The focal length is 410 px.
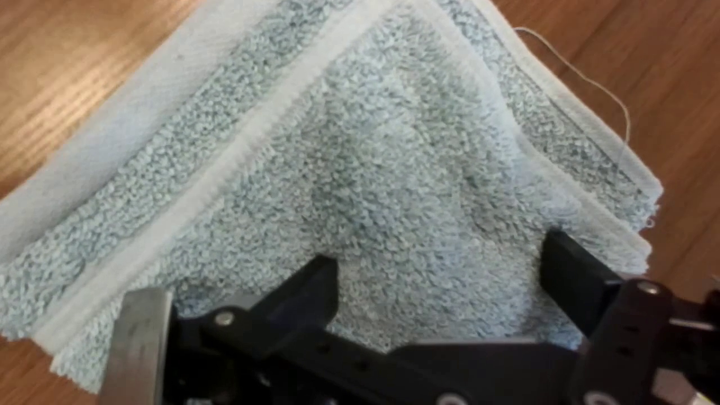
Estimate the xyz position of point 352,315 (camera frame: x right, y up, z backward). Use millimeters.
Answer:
(-3, -39, -145)

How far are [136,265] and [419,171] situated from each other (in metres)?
0.094

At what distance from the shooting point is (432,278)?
0.142 meters

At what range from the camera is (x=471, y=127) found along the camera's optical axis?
13.5cm

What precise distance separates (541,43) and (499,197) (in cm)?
6.0

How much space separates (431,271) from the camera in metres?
0.141

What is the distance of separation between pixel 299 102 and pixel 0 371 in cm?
12.9

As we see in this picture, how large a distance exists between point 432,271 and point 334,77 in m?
0.071

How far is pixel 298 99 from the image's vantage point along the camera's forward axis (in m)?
0.128

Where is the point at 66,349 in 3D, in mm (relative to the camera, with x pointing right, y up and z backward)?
(-91, -44, -127)

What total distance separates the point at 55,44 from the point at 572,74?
0.172 m

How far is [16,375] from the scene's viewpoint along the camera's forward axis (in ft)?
0.440

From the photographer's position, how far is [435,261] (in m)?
0.141

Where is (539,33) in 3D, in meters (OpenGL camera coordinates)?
(0.064, 0.062, -0.150)

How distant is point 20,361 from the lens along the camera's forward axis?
134mm

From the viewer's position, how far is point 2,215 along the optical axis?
0.119 m

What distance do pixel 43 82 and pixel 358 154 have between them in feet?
0.314

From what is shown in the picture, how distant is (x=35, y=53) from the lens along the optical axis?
0.397 ft
